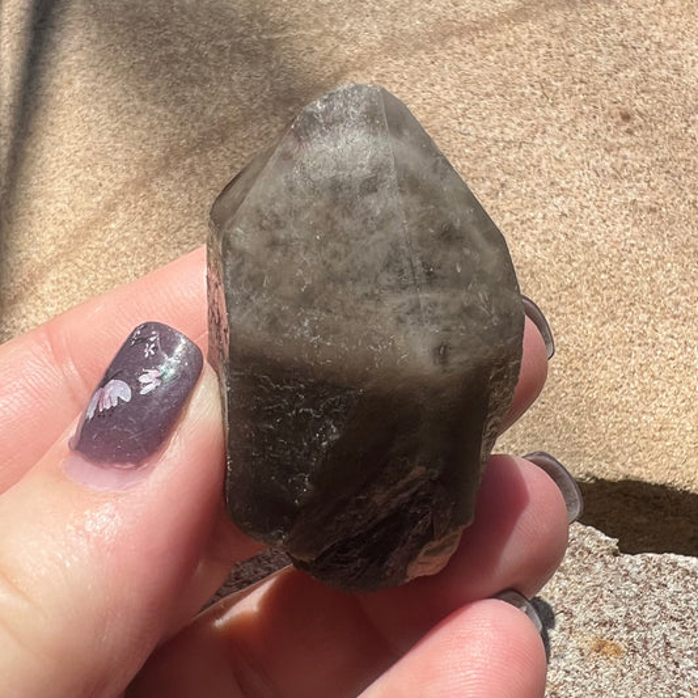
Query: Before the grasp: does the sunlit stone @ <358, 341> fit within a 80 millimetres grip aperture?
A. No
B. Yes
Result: B
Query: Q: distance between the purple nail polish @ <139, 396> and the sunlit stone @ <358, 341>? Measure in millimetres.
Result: 26 millimetres
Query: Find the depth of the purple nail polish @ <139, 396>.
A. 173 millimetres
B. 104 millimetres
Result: A
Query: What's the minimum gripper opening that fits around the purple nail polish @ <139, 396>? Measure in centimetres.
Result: 1.0 centimetres
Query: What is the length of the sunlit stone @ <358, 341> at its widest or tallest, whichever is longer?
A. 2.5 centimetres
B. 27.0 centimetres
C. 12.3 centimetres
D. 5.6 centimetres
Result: D
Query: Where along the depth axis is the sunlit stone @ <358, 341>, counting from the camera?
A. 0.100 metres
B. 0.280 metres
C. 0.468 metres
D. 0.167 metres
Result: D
